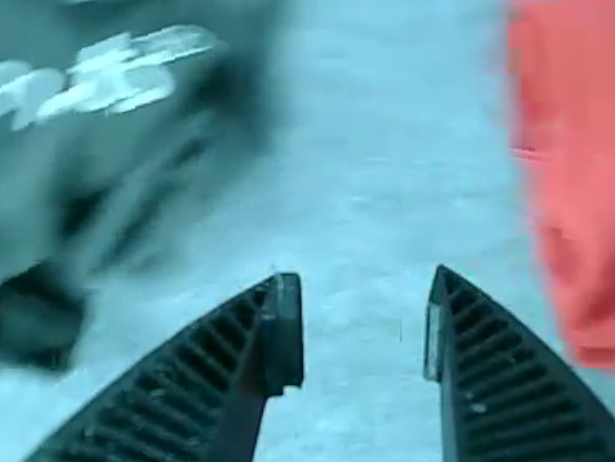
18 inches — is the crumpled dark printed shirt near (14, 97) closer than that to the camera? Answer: Yep.
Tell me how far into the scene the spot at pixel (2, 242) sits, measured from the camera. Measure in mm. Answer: 201 millimetres.
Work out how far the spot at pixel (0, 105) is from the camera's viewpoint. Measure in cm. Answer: 19.1 centimetres.
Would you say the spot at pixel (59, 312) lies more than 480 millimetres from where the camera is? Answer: Nope.
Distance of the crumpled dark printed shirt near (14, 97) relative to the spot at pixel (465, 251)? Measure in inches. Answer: 5.7 inches.
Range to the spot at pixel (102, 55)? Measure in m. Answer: 0.192 metres.
